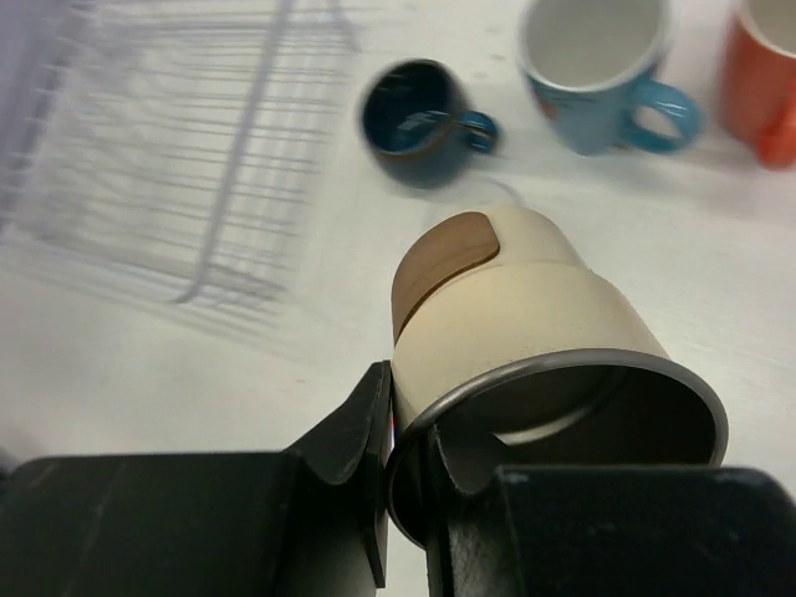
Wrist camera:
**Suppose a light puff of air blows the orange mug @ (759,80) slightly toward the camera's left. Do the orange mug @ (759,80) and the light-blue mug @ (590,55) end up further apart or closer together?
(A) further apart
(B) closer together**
(B)

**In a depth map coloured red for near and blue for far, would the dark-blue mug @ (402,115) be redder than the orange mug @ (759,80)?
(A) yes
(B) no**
(B)

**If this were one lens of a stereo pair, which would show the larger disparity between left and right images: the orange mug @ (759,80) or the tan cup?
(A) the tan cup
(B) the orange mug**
(A)

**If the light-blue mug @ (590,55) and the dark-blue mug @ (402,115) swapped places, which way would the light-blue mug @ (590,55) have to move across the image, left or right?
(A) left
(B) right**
(A)

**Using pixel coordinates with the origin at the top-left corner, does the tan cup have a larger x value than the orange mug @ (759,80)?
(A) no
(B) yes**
(A)

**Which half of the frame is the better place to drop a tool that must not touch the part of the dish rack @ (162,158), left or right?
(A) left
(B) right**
(B)

